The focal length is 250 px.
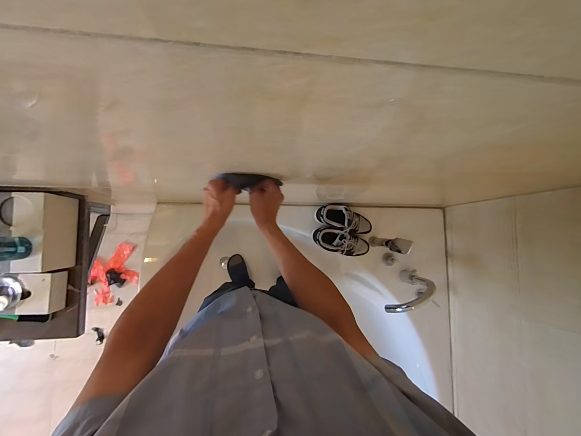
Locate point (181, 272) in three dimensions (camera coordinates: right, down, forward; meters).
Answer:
(-0.197, 0.099, 0.448)

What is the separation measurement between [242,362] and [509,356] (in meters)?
1.059

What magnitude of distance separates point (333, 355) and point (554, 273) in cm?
88.1

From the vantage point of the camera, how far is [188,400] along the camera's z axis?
243mm

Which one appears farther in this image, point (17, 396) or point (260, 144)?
point (17, 396)

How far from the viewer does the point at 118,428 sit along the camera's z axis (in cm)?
22.2

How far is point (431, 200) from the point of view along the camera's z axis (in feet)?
4.122

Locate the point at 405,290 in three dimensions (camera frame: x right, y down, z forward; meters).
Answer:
(0.554, 0.350, 1.199)

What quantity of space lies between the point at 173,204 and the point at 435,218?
126.8 centimetres

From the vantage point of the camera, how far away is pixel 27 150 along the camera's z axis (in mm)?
713

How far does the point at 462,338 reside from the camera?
1082mm

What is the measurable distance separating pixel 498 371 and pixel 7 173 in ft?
5.664

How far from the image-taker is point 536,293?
2.722 feet

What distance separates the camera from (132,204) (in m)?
1.599

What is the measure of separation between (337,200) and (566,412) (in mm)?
936

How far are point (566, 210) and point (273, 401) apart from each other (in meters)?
0.980

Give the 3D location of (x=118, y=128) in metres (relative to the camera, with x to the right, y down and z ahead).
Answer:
(-0.980, -0.507, 1.410)

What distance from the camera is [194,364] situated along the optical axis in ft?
0.973

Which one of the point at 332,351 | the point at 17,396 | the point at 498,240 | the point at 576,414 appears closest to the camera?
the point at 332,351

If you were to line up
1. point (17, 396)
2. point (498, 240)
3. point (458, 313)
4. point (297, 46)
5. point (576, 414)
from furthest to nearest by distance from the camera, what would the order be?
point (17, 396), point (458, 313), point (498, 240), point (576, 414), point (297, 46)

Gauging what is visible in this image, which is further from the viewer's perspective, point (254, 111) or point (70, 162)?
point (254, 111)

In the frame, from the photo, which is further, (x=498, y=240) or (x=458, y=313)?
(x=458, y=313)

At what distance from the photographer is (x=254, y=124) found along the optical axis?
3.999ft
